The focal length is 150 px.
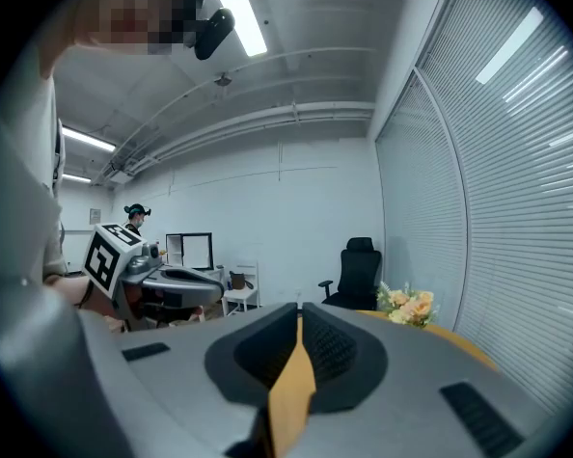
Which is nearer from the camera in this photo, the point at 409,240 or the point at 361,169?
the point at 409,240

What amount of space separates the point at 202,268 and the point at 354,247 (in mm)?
1935

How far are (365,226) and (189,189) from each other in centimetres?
310.6

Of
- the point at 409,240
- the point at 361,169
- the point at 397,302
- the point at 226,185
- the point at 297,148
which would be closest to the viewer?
the point at 397,302

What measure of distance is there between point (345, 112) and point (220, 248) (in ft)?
8.89

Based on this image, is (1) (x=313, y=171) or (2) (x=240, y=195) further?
(2) (x=240, y=195)

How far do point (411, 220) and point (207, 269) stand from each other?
221.5 centimetres

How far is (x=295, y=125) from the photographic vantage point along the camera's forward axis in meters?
2.11

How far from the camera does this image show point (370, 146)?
5.603 feet

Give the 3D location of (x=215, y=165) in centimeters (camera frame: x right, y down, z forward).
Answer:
(-128.5, -114.1, 240.4)

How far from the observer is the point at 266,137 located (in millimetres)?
2202

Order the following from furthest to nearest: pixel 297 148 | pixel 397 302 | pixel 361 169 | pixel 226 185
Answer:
pixel 226 185, pixel 297 148, pixel 361 169, pixel 397 302

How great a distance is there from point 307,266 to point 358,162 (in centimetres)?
167.4

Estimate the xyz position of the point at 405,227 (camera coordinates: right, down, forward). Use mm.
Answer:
(1058, -21, 1065)

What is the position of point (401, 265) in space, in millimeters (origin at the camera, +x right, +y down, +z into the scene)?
(1084, 347, 1121)

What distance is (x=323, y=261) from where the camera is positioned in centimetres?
194.9

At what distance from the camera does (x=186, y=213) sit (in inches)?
98.71

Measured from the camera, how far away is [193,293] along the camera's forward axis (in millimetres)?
158

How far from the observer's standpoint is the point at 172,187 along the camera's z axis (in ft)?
8.75

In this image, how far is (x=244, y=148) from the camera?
7.491 ft

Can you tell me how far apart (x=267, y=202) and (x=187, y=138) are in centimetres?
169.6

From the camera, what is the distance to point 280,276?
2086 mm
